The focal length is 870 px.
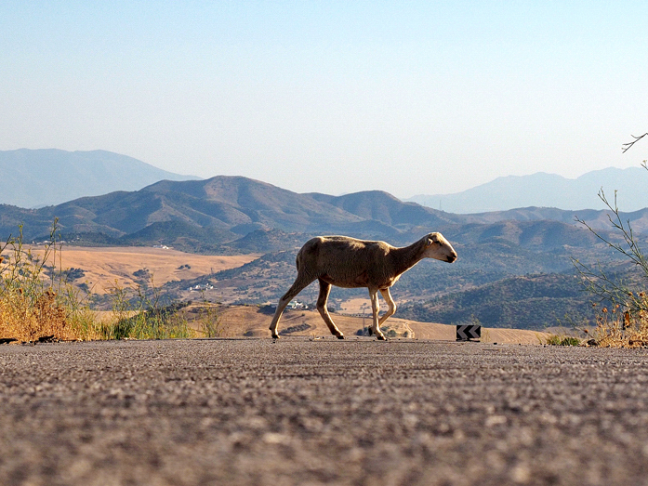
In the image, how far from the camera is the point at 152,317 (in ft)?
47.4

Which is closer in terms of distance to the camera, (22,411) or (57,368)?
(22,411)

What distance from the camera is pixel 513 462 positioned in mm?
2543

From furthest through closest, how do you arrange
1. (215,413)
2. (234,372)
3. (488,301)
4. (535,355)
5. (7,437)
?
1. (488,301)
2. (535,355)
3. (234,372)
4. (215,413)
5. (7,437)

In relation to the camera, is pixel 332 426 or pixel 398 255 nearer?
pixel 332 426

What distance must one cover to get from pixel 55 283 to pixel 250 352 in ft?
20.7

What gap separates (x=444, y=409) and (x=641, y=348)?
6188 millimetres

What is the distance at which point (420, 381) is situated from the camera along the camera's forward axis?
4706 mm

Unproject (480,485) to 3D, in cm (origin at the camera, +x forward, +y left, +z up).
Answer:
(230, -41, -64)

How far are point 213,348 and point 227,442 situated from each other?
5.94m

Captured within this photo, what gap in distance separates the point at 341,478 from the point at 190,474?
1.38 ft

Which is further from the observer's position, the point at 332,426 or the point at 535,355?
the point at 535,355

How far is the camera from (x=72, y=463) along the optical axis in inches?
98.4

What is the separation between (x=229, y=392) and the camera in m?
4.11

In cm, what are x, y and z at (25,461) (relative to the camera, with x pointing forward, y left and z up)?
(253, 88, -65)

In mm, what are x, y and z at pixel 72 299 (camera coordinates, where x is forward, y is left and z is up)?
(12717, 3735, -842)

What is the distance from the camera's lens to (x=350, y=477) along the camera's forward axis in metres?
2.38

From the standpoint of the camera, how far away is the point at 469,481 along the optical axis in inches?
91.8

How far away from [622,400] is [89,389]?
250cm

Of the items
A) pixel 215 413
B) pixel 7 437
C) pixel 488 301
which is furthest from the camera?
pixel 488 301

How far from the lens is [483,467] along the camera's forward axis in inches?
97.8

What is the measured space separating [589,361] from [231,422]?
13.2 ft

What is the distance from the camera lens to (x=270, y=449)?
8.87 ft
